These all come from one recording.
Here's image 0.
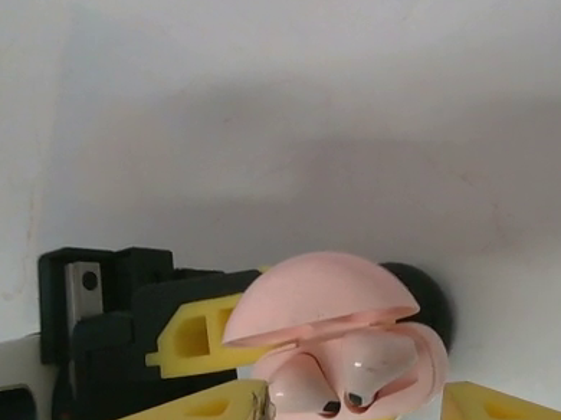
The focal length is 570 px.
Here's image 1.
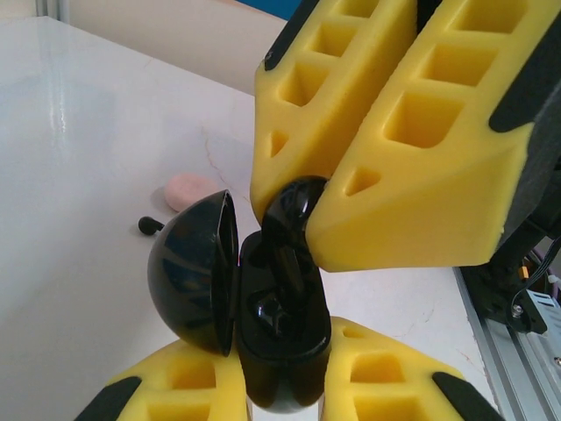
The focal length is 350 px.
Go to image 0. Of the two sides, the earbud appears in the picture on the right.
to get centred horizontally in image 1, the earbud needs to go right.
